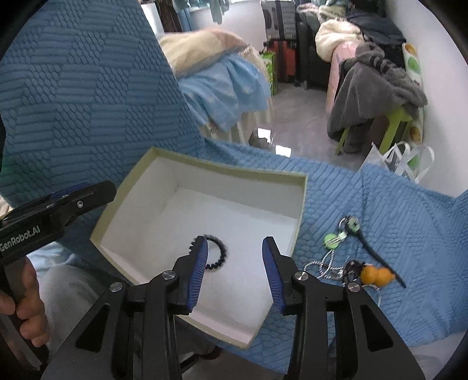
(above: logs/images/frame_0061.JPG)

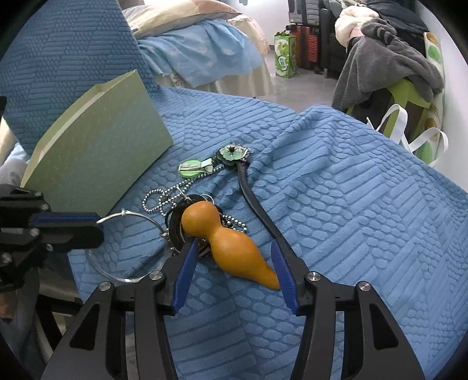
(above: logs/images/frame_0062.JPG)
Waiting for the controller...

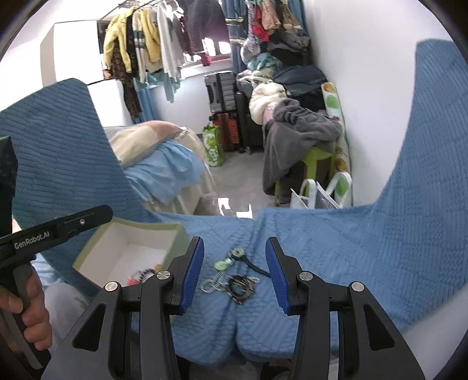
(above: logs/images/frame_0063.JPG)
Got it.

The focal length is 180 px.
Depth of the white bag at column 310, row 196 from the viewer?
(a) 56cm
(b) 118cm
a
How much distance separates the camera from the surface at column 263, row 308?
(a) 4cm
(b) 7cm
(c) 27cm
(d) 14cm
c
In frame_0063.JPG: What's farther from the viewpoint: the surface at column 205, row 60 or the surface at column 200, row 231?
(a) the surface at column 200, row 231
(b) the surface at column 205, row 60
b
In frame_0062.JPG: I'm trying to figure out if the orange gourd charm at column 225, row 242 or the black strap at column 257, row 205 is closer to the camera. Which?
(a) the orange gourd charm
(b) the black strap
a
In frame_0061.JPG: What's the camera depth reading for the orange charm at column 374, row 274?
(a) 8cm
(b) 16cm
b
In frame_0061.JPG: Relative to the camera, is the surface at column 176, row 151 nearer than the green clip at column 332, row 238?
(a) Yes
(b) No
b
